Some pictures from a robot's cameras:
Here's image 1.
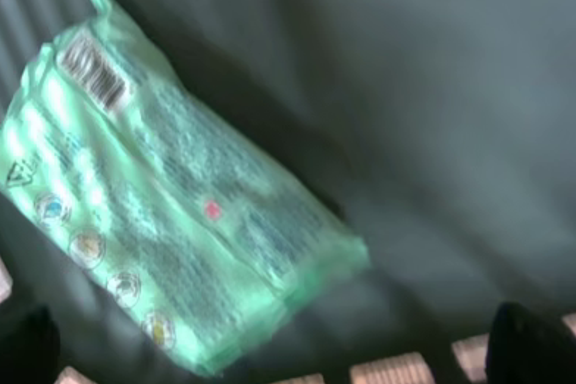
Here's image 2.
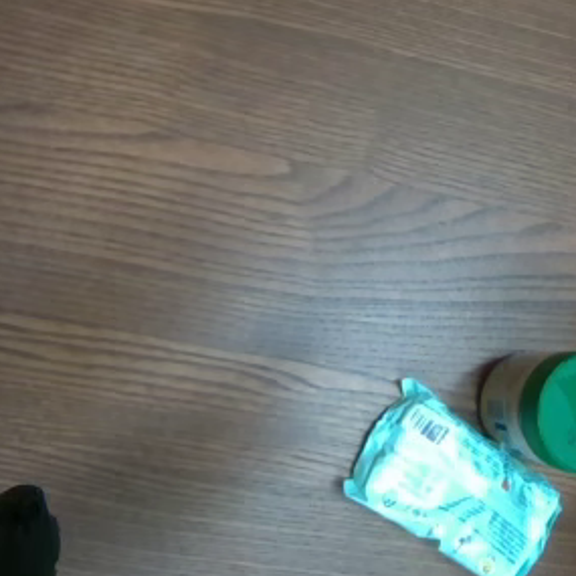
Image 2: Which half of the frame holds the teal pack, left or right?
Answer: Right
